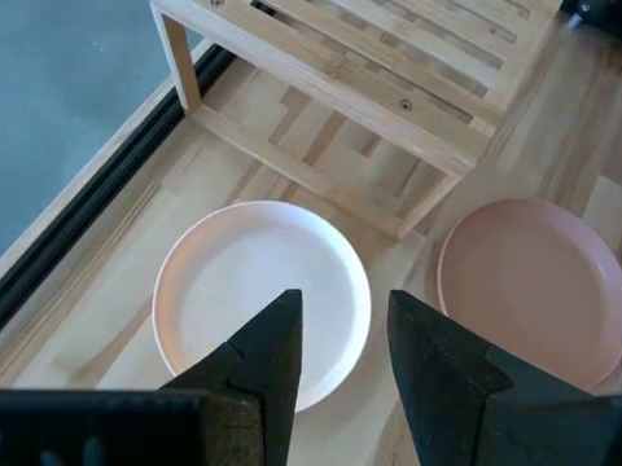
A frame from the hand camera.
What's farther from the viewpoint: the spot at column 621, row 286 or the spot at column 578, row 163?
the spot at column 578, row 163
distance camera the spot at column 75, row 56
140.9 cm
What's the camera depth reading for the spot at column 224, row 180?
41.5 cm
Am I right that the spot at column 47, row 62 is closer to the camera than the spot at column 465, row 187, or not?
no
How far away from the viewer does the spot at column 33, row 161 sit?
127.3 cm
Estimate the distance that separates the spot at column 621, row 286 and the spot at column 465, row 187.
17.4 cm
